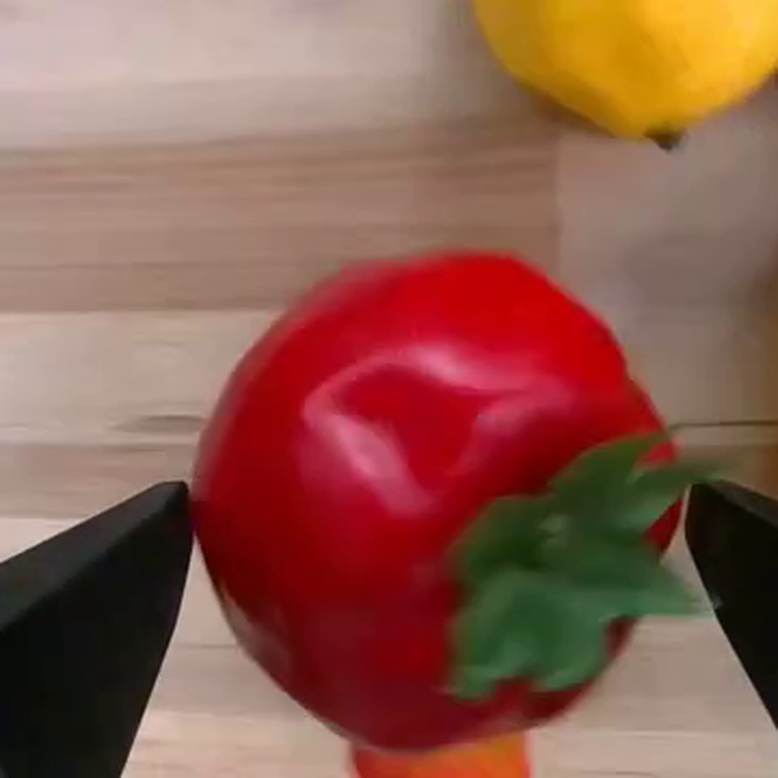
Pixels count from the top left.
To bring the tool in line with the yellow lemon seen at column 645, row 63, nudge it right.
Depth aside, aligning with the red toy tomato seen at column 433, row 595 needs a move of 0.004 m to the left and 0.001 m down.
The fingertips would come level with the yellow lemon seen at column 645, row 63 after a forward move of 0.010 m.
